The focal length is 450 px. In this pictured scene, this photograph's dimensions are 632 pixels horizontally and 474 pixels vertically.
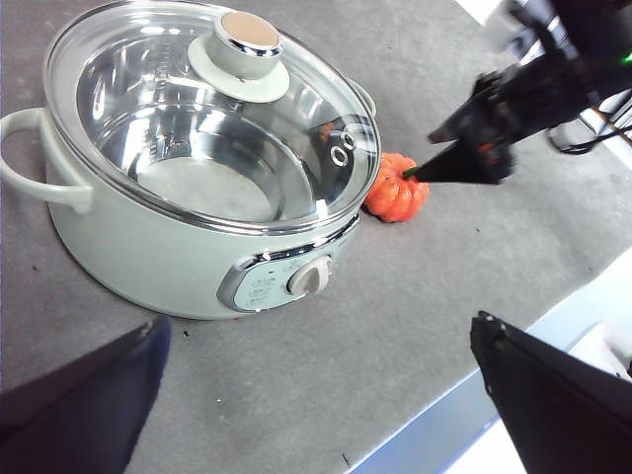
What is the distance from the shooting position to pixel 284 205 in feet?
1.457

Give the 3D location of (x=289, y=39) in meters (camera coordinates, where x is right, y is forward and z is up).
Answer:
(-0.030, 0.402, 0.177)

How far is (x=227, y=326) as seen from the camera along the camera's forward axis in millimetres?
375

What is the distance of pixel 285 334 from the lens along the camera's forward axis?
0.391m

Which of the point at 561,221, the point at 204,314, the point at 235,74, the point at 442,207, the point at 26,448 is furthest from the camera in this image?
the point at 561,221

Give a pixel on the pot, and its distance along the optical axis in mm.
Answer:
(189, 168), 448 mm

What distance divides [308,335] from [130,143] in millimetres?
230

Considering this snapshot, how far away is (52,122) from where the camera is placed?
0.901 feet

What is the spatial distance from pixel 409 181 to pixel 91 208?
13.07 inches

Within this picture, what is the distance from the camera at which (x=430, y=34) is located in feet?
2.938

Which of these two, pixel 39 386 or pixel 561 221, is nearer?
pixel 39 386

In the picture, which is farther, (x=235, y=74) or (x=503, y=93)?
(x=503, y=93)

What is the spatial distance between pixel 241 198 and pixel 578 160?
25.39 inches

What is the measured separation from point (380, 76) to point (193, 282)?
53.6 cm

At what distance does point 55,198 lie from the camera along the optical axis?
0.264 meters

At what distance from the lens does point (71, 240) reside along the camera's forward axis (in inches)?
12.94

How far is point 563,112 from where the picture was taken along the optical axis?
36.8 centimetres

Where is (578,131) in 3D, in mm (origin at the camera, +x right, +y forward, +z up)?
(490, 867, 204)
